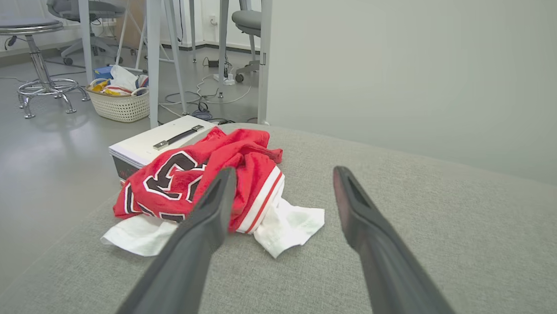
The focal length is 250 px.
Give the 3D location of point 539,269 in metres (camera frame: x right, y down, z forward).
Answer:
(0.277, 0.119, 0.252)

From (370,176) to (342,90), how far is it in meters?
0.372

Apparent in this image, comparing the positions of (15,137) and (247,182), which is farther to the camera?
(15,137)

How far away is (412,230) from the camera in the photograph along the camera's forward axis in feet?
0.949

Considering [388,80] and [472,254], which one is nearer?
[472,254]

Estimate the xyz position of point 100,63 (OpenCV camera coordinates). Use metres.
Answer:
(-1.528, -0.801, 2.074)

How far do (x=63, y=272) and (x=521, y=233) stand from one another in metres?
0.511

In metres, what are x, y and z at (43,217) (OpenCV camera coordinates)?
(-0.726, 0.188, 0.726)

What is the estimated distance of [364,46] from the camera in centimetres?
60.8

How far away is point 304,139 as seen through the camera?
47.8 cm

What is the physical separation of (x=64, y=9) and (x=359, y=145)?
8.279ft

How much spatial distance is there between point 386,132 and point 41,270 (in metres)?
0.728

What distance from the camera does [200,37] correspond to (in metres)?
2.941

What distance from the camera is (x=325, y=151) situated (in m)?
0.438

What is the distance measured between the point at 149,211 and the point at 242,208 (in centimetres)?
9.7

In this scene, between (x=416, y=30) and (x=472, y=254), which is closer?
(x=472, y=254)

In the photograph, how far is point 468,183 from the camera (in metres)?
0.388

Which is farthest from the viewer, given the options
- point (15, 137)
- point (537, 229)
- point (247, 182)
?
point (15, 137)

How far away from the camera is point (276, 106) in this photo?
2.546ft

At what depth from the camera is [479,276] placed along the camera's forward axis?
0.244 metres

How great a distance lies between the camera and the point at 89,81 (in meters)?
1.467

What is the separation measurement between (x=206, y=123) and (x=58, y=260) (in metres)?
0.733

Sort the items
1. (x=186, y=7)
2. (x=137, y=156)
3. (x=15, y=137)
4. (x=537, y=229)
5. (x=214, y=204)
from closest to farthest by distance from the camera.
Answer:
(x=214, y=204), (x=537, y=229), (x=137, y=156), (x=15, y=137), (x=186, y=7)
